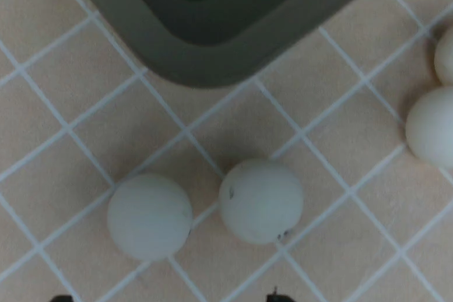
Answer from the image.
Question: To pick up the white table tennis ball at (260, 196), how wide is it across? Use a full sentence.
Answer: The true width of the white table tennis ball at (260, 196) is 1.5 inches.

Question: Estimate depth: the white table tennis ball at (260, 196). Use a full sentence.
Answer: The white table tennis ball at (260, 196) sits 9.3 inches from the camera.

